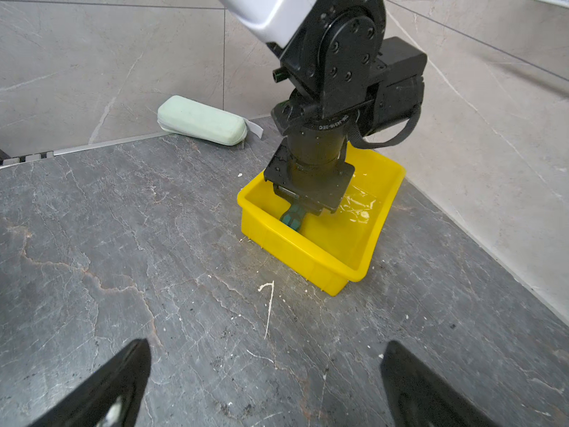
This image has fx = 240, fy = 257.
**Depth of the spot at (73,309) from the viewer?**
26.3 cm

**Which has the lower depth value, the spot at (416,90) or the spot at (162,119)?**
The spot at (416,90)

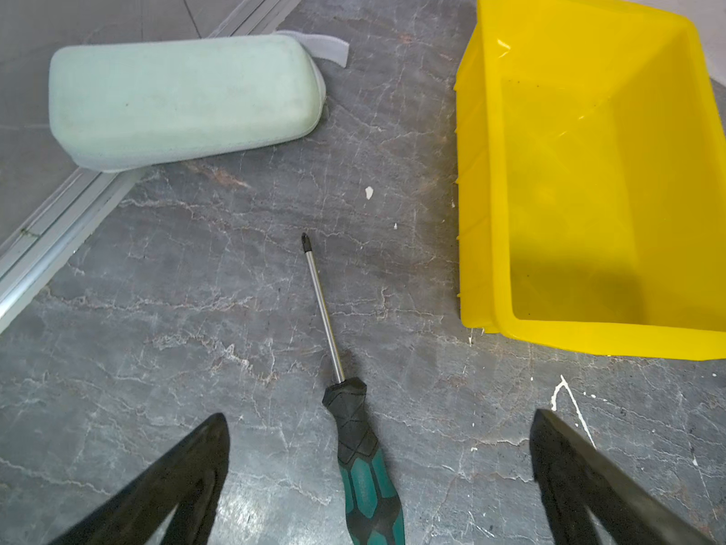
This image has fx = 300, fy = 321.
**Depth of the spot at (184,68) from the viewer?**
21.5 cm

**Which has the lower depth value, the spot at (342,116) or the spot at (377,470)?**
The spot at (377,470)

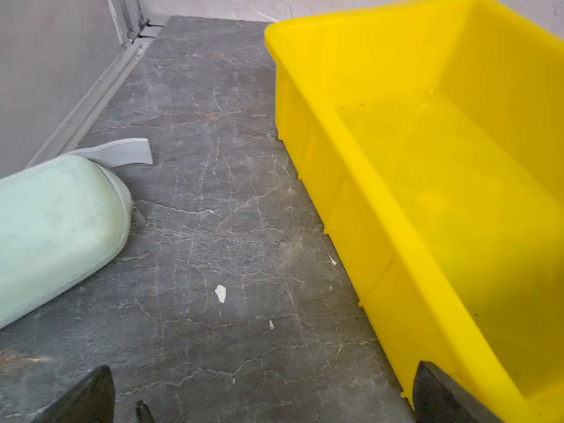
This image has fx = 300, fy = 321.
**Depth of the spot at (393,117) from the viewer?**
26.5 cm

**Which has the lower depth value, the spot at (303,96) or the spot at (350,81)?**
The spot at (303,96)

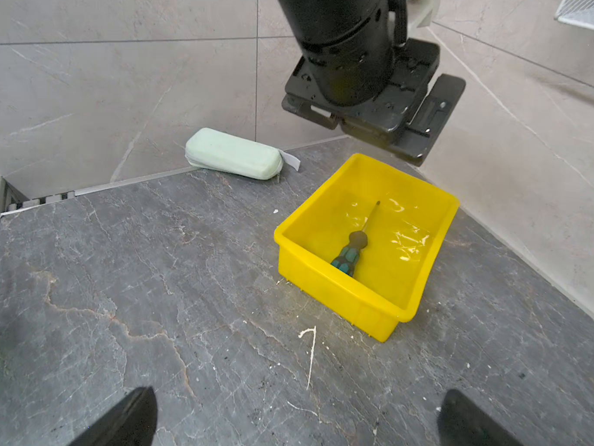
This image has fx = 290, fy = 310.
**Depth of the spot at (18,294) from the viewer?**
35.7 cm

